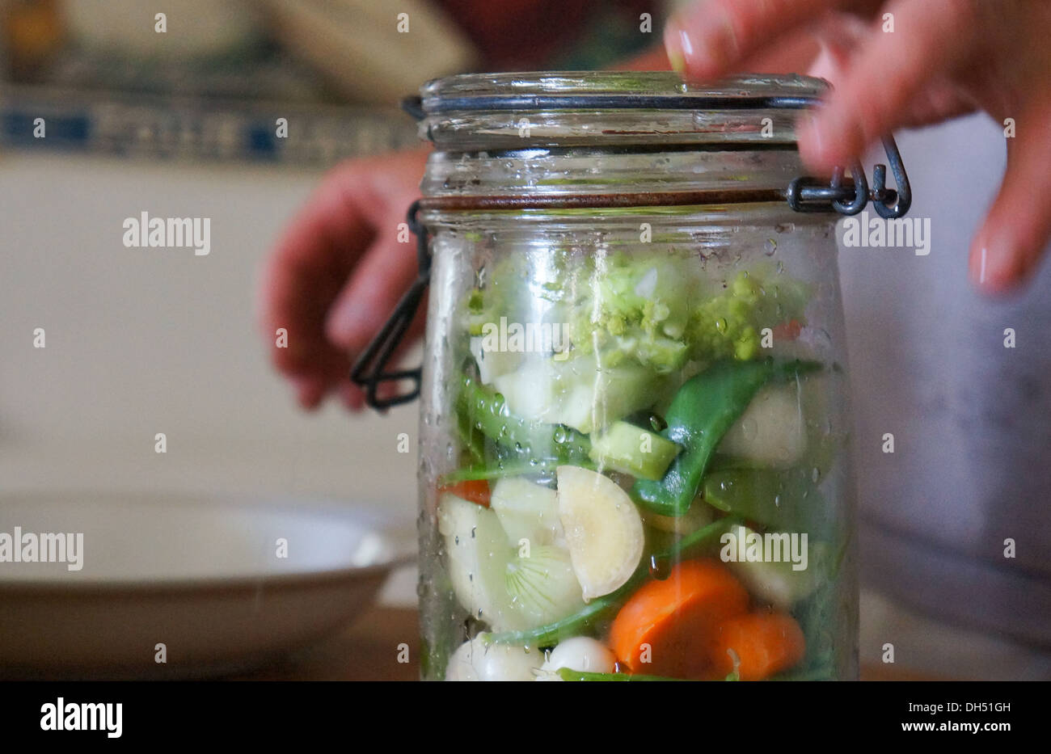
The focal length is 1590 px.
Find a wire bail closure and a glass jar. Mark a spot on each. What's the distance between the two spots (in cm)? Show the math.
Wire bail closure: pixel (795, 197), depth ≈ 39.6 cm
Glass jar: pixel (633, 383), depth ≈ 39.2 cm
Offset across the image ≈ 6.2 cm
Depth offset = 39.6 − 39.2 = 0.4 cm
Total distance = √(offset across the image² + depth offset²) = √(6.2² + 0.4²) = 6.2 cm
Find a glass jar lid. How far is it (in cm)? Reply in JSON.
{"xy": [613, 109], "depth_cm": 39.5}
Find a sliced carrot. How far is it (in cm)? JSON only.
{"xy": [677, 620], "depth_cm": 38.8}
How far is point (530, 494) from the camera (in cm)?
40.2
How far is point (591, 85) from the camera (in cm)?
39.8
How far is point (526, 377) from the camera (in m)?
0.404
